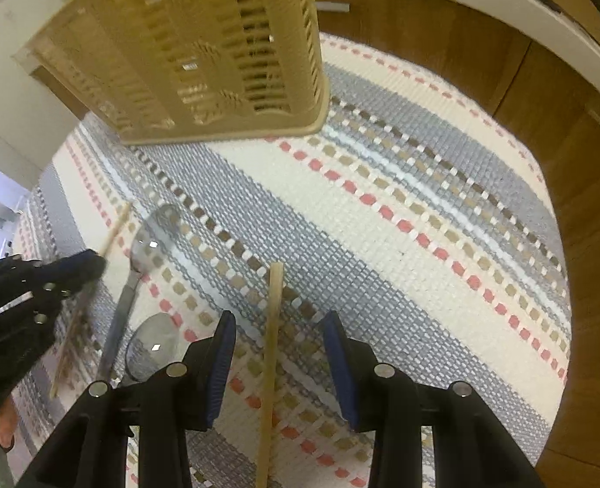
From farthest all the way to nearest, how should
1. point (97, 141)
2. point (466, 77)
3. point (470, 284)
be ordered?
point (466, 77) > point (97, 141) > point (470, 284)

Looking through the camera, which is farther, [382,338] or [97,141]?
[97,141]

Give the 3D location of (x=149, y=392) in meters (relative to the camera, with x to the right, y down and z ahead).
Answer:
(-0.042, 0.041, 0.058)

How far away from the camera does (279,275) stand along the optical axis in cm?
14.0

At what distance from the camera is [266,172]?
0.163 m

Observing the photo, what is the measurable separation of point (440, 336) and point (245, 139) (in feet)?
0.565

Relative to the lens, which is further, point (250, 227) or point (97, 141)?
point (97, 141)

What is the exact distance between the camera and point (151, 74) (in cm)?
11.6

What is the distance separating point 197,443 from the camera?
11.7cm

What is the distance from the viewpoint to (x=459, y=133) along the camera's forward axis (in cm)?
15.5

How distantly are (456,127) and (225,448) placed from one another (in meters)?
0.255

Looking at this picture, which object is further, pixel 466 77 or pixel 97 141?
pixel 466 77

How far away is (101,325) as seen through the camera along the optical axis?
146 mm

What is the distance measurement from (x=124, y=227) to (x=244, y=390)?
14.2cm

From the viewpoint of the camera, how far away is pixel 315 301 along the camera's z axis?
0.445 ft

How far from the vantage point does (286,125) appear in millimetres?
162

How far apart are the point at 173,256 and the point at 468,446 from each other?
0.560 ft

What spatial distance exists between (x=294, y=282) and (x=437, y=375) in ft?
0.303

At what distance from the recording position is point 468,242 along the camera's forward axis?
0.134m

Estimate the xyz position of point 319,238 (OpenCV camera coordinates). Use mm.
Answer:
(11, -3, 146)

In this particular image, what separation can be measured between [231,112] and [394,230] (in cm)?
12.2

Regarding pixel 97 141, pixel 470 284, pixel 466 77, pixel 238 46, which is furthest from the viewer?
pixel 466 77

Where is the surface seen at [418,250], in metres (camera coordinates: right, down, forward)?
(0.064, 0.003, 0.136)
